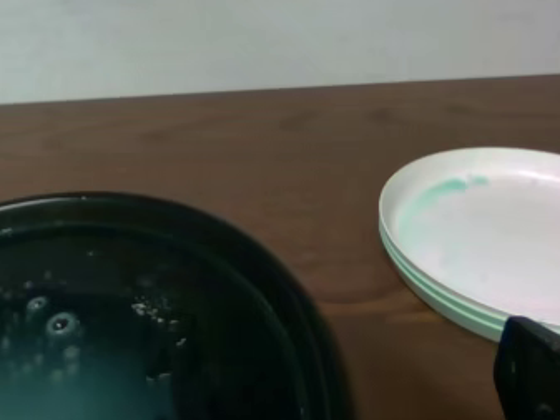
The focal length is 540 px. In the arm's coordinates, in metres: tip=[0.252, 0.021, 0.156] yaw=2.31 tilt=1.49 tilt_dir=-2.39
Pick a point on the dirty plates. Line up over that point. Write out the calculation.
Dirty plates: at (559, 239)
Where the gripper would land: below the picture
Offset right in the picture: about 0.195 m
Offset up in the picture: about 0.213 m
Picture right, in the arm's axes = (cos(yaw), sin(yaw)) = (cos(2.31), sin(2.31)) = (-0.674, 0.739)
Picture up, in the arm's axes = (-sin(yaw), cos(yaw)) = (-0.739, -0.674)
Move = offset right * picture right + offset up * picture up = 0.195 * (-0.674, 0.739) + 0.213 * (-0.739, -0.674) = (-0.289, 0.001) m
Goal = tip + move = (0.252, 0.021) + (-0.289, 0.001) = (-0.037, 0.022) m
Length of the move = sqrt((-0.289)^2 + 0.001^2) = 0.289 m
Lined up already (within 0.02 m)? 0.289 >= 0.02, so no
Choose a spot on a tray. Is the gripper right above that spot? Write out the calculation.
Tray: at (296, 306)
Where the gripper would land: below the picture
Offset right in the picture: about 0.023 m
Offset up in the picture: about 0.162 m
Picture right, in the arm's axes = (cos(yaw), sin(yaw)) = (cos(2.31), sin(2.31)) = (-0.674, 0.739)
Picture up, in the arm's axes = (-sin(yaw), cos(yaw)) = (-0.739, -0.674)
Move = offset right * picture right + offset up * picture up = 0.023 * (-0.674, 0.739) + 0.162 * (-0.739, -0.674) = (-0.135, -0.092) m
Goal = tip + move = (0.252, 0.021) + (-0.135, -0.092) = (0.117, -0.071) m
Length of the move = sqrt((-0.135)^2 + (-0.092)^2) = 0.163 m
Lined up (within 0.02 m)? 0.163 >= 0.02, so no
